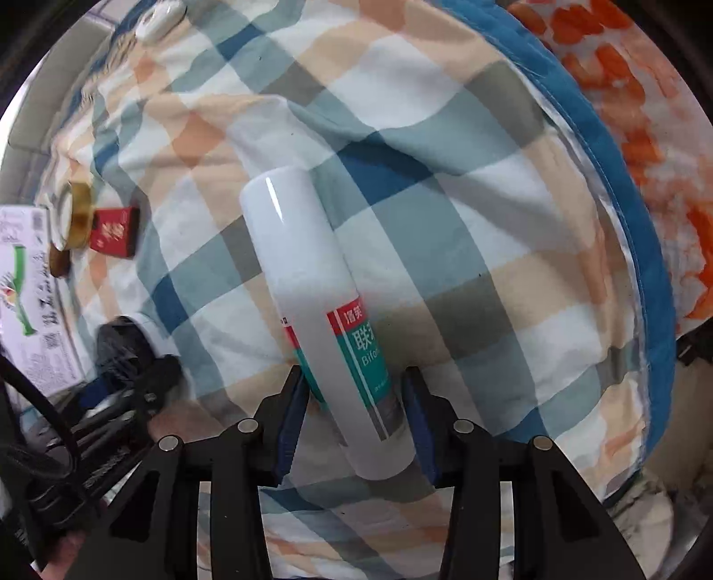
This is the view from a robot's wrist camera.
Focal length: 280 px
Prompt: Is the white tube at (308,276) small enough across to fit a 5 centimeters opening?
[A] Yes [B] No
Response: [A]

Prompt: How far is the white tube at (308,276) away from the checked cloth at (489,258)?
[A] 11.0 centimeters [B] 16.0 centimeters [C] 23.4 centimeters [D] 7.5 centimeters
Response: [D]

Prompt: the depth at the checked cloth at (489,258)?
[A] 16.3 centimeters [B] 10.7 centimeters [C] 25.0 centimeters
Response: [B]

